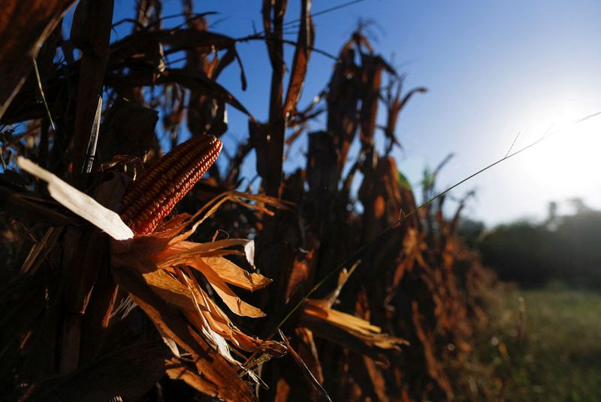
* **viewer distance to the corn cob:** 18.6 inches
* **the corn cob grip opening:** 1.9 inches
